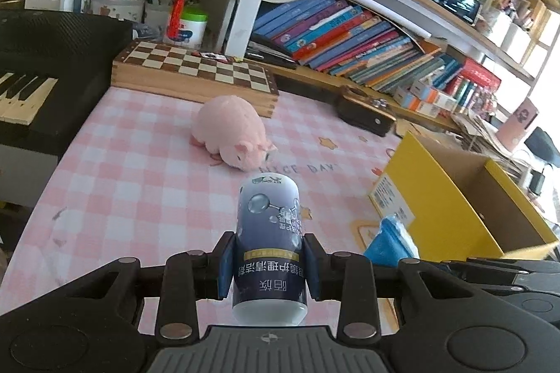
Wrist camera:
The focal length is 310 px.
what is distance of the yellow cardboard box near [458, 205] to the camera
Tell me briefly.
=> About 29.9 centimetres.
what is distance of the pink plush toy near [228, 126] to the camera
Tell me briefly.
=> About 37.2 centimetres.
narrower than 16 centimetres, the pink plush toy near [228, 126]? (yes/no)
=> Yes
